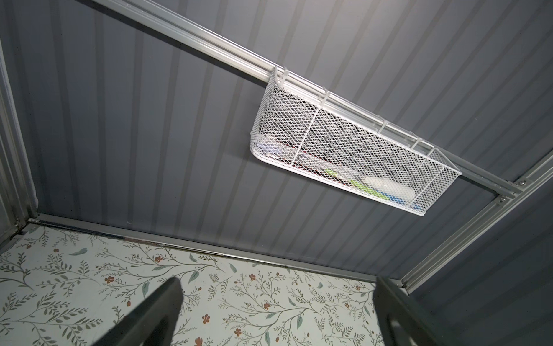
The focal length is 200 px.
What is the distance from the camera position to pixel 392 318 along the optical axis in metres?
0.080

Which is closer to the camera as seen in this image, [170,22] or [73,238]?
[170,22]

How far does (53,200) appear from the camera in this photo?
0.457 m

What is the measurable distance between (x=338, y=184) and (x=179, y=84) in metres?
0.333

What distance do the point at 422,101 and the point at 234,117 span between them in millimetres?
401

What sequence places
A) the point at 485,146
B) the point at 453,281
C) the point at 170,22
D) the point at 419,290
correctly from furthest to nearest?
the point at 419,290 > the point at 453,281 > the point at 485,146 > the point at 170,22

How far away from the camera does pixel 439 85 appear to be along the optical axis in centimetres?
40.9

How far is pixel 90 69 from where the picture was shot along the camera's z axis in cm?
33.4

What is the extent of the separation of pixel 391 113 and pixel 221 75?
1.178 ft

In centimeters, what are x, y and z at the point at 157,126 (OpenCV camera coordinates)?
(-23.9, -8.7, 39.6)

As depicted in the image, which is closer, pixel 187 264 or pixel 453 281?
pixel 187 264

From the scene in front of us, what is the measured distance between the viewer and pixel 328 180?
344 millimetres

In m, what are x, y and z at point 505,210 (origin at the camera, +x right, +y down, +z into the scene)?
(0.685, 0.104, 0.592)

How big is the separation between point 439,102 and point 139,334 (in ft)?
1.880

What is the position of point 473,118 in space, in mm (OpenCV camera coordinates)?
(455, -117, 458)

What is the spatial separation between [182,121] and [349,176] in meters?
0.342

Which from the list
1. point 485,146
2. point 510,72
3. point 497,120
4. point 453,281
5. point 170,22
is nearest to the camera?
point 170,22

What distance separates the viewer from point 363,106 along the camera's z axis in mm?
418

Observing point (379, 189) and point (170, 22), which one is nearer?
point (170, 22)

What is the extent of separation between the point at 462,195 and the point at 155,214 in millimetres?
867

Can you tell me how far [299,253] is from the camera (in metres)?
0.656

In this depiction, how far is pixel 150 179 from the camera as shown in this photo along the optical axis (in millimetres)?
455

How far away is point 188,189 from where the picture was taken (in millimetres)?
482
